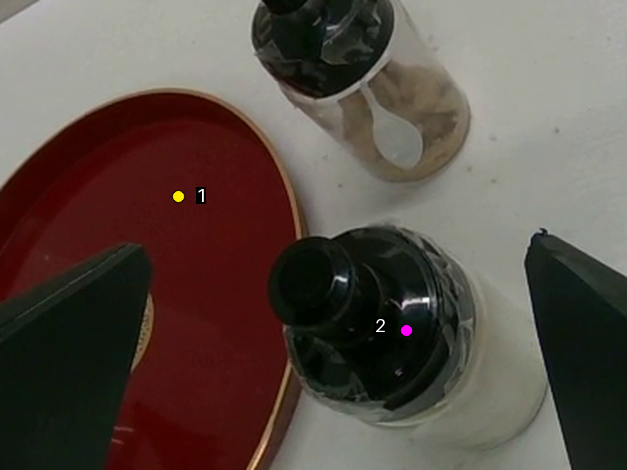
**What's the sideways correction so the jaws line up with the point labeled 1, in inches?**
Left by 4.2 inches

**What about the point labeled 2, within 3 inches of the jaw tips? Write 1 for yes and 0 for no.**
1

